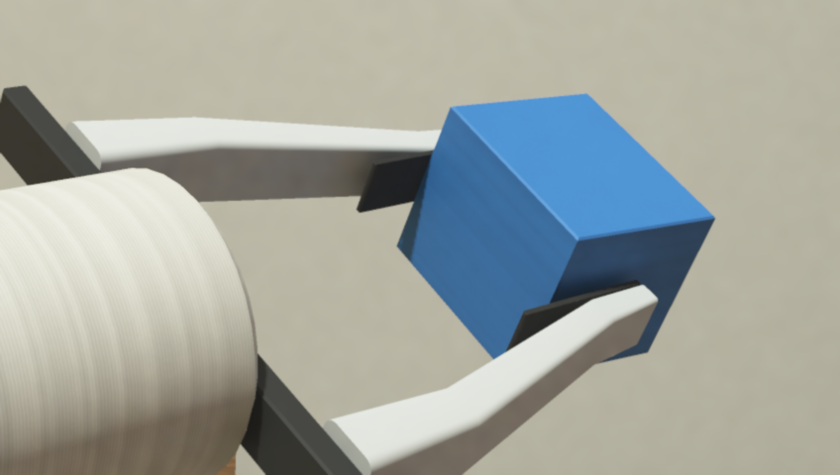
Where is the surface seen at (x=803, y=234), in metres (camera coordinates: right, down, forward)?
(0.763, -0.007, 3.634)

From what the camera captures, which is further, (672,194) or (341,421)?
(672,194)

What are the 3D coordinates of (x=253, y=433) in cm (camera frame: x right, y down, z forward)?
(-2.9, 3.5, 32.3)

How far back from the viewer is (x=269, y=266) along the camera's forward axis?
3321 mm

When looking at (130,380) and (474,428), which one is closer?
(130,380)

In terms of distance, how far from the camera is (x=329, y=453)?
1.023 ft

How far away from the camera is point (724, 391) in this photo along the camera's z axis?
3641 mm

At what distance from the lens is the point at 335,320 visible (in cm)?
337.5

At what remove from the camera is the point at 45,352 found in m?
0.287

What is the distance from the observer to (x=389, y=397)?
343.3 cm

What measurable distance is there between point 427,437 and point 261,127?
3.71 inches

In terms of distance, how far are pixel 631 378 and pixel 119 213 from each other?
3.311 m

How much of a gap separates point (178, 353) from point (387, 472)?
0.137ft

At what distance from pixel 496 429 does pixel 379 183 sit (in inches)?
2.97

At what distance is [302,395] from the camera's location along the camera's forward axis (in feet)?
11.094

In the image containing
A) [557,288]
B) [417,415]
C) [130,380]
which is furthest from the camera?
[557,288]

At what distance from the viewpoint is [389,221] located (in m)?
3.374
